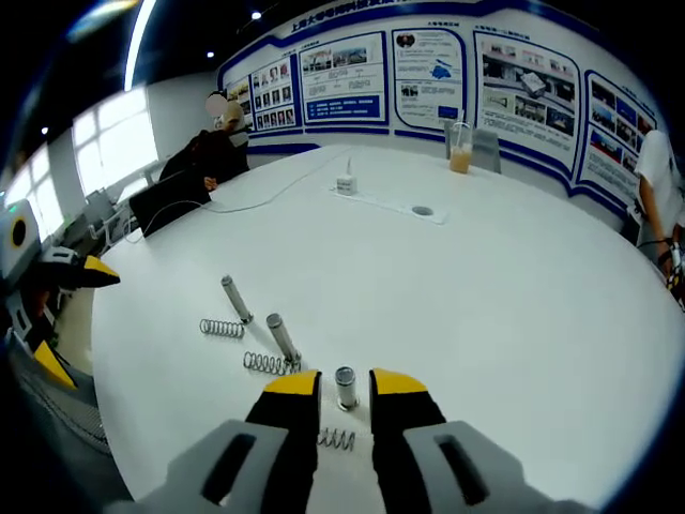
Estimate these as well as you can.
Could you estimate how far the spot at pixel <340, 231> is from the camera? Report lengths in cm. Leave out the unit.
35.0

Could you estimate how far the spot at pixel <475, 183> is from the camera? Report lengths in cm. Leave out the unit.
56.0

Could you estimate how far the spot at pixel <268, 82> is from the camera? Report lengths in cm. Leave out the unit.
232.2

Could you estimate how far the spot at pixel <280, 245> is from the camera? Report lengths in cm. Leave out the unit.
32.8

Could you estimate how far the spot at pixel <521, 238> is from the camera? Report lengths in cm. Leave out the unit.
32.3

